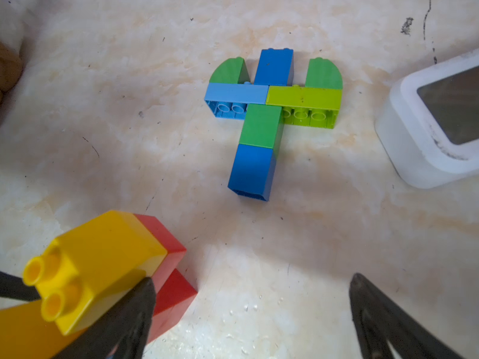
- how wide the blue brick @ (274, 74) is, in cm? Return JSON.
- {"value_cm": 3.4}
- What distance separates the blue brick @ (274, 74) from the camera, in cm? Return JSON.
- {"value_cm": 19.0}
